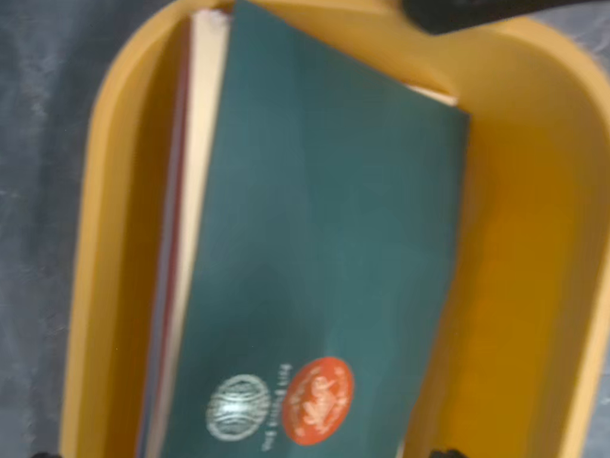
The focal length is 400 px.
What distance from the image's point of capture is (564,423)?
13.1 centimetres

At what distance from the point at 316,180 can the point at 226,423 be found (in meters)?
0.075

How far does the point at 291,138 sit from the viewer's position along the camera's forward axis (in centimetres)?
12.2

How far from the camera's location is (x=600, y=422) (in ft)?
0.691

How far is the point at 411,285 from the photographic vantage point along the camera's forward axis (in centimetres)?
15.2

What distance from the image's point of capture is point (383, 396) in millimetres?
152

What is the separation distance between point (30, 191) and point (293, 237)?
0.462 ft

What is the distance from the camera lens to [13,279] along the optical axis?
17.9cm

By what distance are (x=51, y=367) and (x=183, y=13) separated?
17.0 cm

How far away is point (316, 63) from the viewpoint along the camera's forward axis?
0.407ft

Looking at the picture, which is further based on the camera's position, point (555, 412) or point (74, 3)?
point (74, 3)

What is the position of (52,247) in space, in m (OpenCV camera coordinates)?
(-0.124, 0.008, 0.180)

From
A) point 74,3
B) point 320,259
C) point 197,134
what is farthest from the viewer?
point 74,3

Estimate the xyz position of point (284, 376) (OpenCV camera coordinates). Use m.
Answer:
(-0.007, 0.044, 0.128)

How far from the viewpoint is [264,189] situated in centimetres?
11.8

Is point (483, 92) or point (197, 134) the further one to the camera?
point (483, 92)

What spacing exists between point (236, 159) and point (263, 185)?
11 mm
